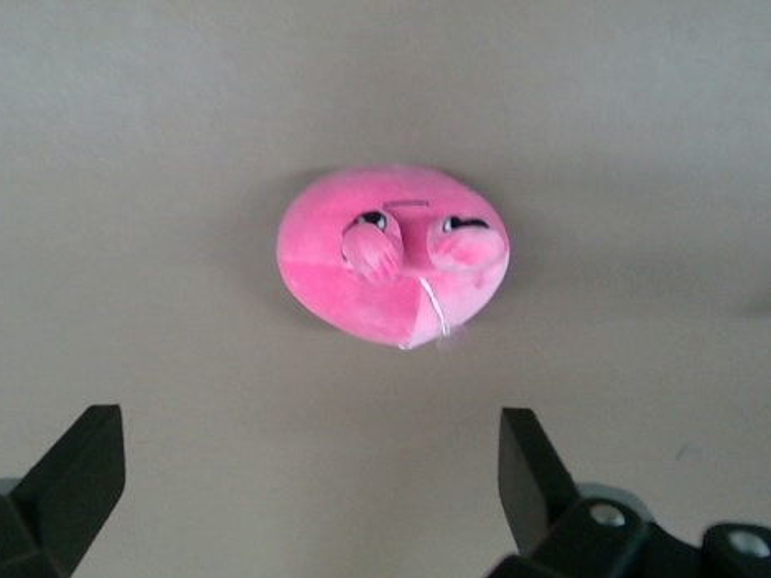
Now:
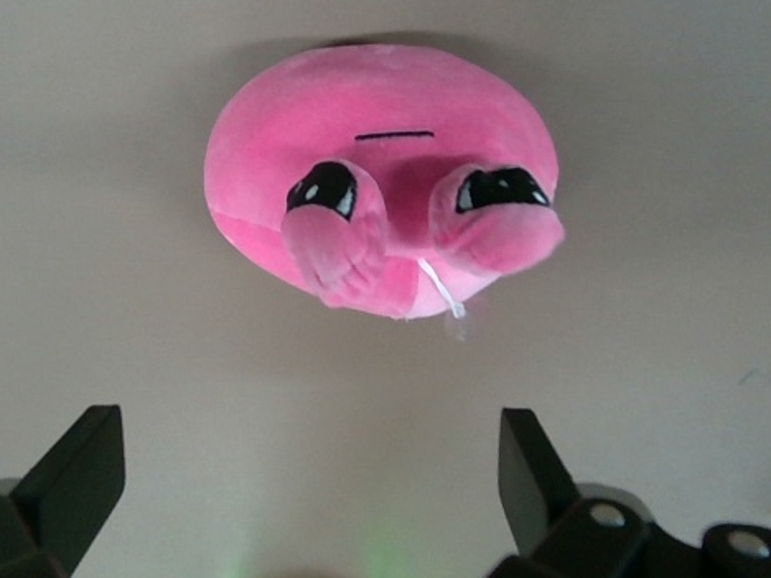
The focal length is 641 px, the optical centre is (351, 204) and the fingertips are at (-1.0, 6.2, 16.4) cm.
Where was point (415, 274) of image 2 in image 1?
[418, 291]
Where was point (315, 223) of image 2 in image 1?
[365, 230]
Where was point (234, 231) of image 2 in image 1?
[298, 274]
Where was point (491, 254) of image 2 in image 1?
[463, 252]
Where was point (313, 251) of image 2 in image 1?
[363, 243]
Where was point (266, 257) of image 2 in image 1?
[318, 293]
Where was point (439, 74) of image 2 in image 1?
[432, 178]
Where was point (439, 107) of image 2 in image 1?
[432, 191]
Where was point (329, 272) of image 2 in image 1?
[371, 255]
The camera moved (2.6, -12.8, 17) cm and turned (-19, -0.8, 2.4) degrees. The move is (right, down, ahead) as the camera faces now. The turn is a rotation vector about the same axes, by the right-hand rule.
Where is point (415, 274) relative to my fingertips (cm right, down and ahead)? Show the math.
In image 1: (418, 291)
Lens distortion: small
Without the rotation = (418, 291) rotated by (19, 0.8, -2.4) degrees = (427, 73)
Parallax in y = 73 − 274 = -201 px
Pixels from centre = 73 − 204 = -131 px
Depth = (focal length × move down − pixels from centre × move ahead) / parallax = (641 × (-12.8) − (-131) × 17) / (-201) = (-8204.8 − (-2227)) / (-201) = -5977.8 / (-201) = 29.7 cm
Right of the camera = (x − centre x) × depth / focal length = (415 − 351) × 29.7 / 641 = 3.0 cm
Down from the camera = (y − centre y) × depth / focal length = (274 − 204) × 29.7 / 641 = 3.2 cm
Offset = (right, down, depth) − fingertips = (3.0, 3.2, 29.7) − (-1.0, 6.2, 16.4) = (4.0, -3.0, 13.3) cm
Between the fingers? no
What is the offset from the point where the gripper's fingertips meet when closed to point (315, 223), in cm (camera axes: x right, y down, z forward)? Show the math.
In image 1: (365, 230)
Lens distortion: small
Without the rotation = (365, 230) rotated by (19, 0.8, -2.4) degrees = (371, 11)
Parallax in y = 11 − 223 = -212 px
Pixels from centre = 11 − 204 = -193 px
Depth = (focal length × move down − pixels from centre × move ahead) / parallax = (641 × (-12.8) − (-193) × 17) / (-212) = (-8204.8 − (-3281)) / (-212) = -4923.8 / (-212) = 23.2 cm
Right of the camera = (x − centre x) × depth / focal length = (315 − 351) × 23.2 / 641 = -1.3 cm
Down from the camera = (y − centre y) × depth / focal length = (223 − 204) × 23.2 / 641 = 0.7 cm
Offset = (right, down, depth) − fingertips = (-1.3, 0.7, 23.2) − (-1.0, 6.2, 16.4) = (-0.3, -5.5, 6.8) cm
Between the fingers? no
